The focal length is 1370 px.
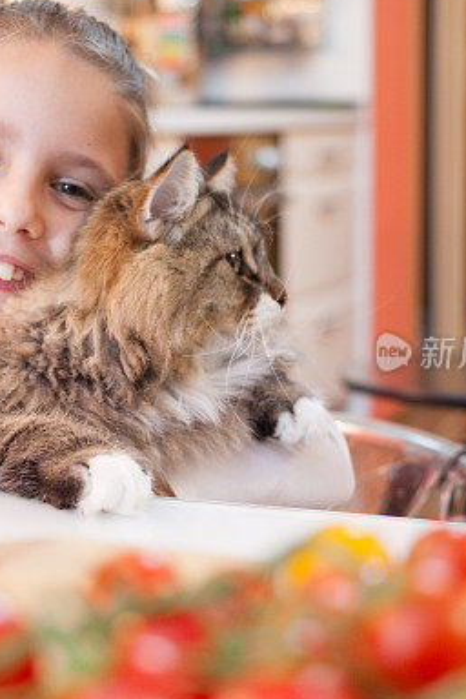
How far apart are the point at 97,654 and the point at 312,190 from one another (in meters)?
3.04

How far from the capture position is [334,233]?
140 inches

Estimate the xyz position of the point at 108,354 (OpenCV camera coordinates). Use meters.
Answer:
(-0.08, 0.00, 0.91)

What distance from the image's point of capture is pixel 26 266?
106 centimetres

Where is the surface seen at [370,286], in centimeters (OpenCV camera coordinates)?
(37, -17, 367)

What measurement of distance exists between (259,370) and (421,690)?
0.57 m

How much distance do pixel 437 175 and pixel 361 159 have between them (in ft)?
0.71

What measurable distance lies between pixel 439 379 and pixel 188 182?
1070 millimetres

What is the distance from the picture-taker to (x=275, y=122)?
314 cm

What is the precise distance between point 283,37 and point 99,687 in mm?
3688

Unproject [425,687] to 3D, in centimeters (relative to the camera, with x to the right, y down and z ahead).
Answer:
(6, 10, 41)

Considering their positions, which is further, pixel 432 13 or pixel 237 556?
pixel 432 13

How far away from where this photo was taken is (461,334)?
9.17 ft

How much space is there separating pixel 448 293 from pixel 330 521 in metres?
2.89

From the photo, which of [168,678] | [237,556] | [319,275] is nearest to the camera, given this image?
[168,678]

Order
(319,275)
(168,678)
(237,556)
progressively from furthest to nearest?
(319,275) > (237,556) > (168,678)

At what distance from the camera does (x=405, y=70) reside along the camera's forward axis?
382 centimetres

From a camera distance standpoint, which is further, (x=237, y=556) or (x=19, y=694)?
(x=237, y=556)

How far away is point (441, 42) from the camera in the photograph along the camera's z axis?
3937 mm

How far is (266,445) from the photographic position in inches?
38.6

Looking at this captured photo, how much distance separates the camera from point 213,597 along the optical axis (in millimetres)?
437

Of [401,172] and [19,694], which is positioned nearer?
[19,694]

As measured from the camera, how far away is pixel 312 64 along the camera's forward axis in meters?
3.97
